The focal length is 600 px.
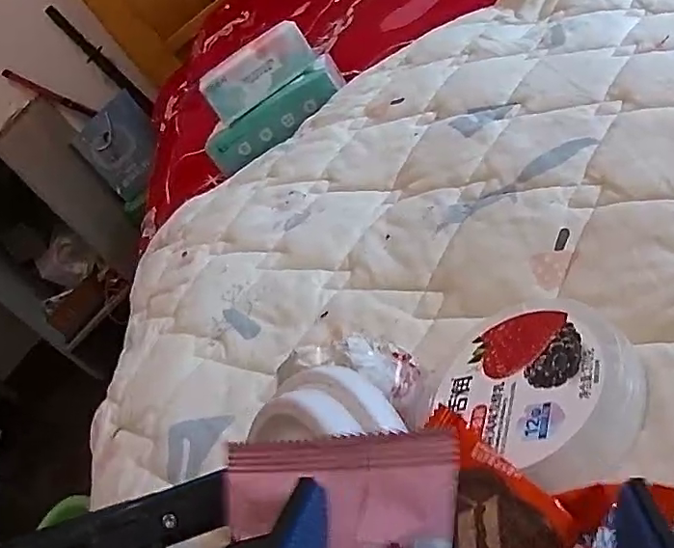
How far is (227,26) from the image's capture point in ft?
4.620

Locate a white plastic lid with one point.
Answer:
[324, 413]

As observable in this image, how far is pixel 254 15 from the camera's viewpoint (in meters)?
1.307

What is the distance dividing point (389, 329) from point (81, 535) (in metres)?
0.188

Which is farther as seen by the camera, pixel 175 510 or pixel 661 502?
pixel 175 510

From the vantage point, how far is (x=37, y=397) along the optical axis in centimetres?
210.6

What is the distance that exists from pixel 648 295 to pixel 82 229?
1.605m

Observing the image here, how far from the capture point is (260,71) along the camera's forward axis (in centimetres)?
58.8

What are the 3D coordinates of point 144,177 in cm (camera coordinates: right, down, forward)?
(-61.4, -30.9, 178.9)

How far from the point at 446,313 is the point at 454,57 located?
0.964 feet

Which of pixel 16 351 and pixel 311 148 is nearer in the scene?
pixel 311 148

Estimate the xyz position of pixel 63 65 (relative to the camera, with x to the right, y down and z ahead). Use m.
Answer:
(-0.929, -0.692, 1.733)

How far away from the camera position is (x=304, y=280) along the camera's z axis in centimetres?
37.7

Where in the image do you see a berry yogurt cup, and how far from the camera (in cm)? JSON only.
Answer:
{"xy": [546, 389], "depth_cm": 19.9}

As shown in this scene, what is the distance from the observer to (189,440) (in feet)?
1.046

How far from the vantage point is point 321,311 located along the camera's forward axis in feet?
1.138

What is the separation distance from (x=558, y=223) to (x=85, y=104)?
6.230 ft

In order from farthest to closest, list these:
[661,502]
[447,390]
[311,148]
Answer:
[311,148]
[447,390]
[661,502]

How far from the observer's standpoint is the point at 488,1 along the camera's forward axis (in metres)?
0.568
